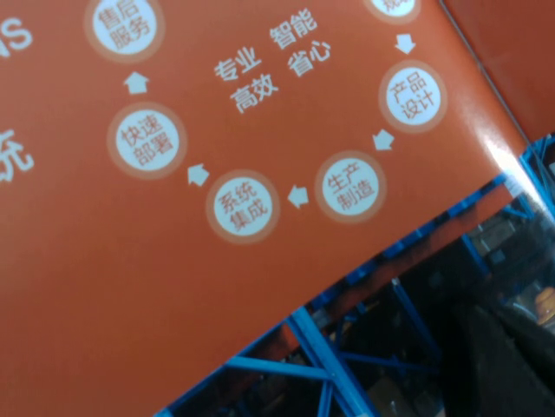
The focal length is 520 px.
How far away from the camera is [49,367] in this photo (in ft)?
0.36

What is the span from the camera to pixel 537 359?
89 mm

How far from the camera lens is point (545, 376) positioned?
3.36 inches

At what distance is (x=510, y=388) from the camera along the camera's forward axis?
0.08 meters

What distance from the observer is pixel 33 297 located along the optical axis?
11.0cm

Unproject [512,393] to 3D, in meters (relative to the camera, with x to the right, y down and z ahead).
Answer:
(0.035, 0.026, 0.077)

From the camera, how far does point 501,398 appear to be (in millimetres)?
76

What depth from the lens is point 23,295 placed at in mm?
109

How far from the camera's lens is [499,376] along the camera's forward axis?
0.08 m

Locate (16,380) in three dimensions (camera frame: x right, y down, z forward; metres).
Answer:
(-0.053, 0.034, 0.108)
